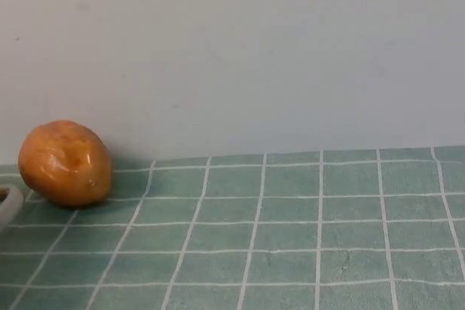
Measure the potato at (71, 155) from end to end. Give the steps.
True size ~ 6.4 cm
Endpoints: (49, 201), (86, 127)
Apparent size = sqrt((86 - 49)**2 + (201 - 127)**2) = 83 px
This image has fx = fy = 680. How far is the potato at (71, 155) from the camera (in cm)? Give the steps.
Distance = focal length * true size / apparent size = 680 * 6.4 / 83 = 52.4 cm
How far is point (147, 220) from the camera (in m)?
0.53
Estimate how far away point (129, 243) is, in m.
0.50
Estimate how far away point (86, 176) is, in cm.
51.8
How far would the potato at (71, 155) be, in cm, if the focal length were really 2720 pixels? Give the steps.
Distance = focal length * true size / apparent size = 2720 * 6.4 / 83 = 209.7 cm
